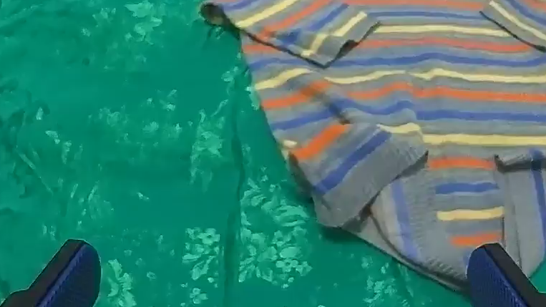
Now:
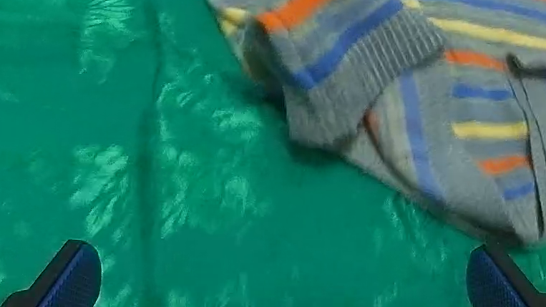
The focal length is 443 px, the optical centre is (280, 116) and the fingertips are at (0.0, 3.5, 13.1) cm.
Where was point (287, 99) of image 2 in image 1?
[314, 200]
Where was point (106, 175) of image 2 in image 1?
[206, 245]
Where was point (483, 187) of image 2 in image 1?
[456, 255]
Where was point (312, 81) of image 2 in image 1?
[325, 189]
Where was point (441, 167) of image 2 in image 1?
[423, 243]
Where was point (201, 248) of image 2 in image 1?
[262, 290]
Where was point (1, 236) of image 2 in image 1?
[135, 279]
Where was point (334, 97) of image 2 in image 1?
[340, 198]
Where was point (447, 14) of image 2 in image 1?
[445, 130]
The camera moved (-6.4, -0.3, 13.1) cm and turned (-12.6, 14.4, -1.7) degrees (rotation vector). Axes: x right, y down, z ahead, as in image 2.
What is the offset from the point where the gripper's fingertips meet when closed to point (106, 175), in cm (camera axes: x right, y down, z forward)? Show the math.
Match in image 1: (206, 245)
Lens distortion: too large to triangulate
Depth ~ 21.4 cm
Right of the camera ~ -8.9 cm
Down from the camera ~ 3.0 cm
Offset = (right, down, depth) - fingertips = (-8.9, 3.0, 21.4) - (0.0, 3.5, 13.1) = (-8.9, -0.5, 8.3) cm
Between the fingers? no
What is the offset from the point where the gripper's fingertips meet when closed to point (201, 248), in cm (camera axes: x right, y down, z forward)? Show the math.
Match in image 1: (262, 290)
Lens distortion: too large to triangulate
Depth ~ 20.9 cm
Right of the camera ~ -3.9 cm
Down from the camera ~ 6.5 cm
Offset = (right, down, depth) - fingertips = (-3.9, 6.5, 20.9) - (0.0, 3.5, 13.1) = (-3.9, 3.0, 7.8) cm
Between the fingers? no
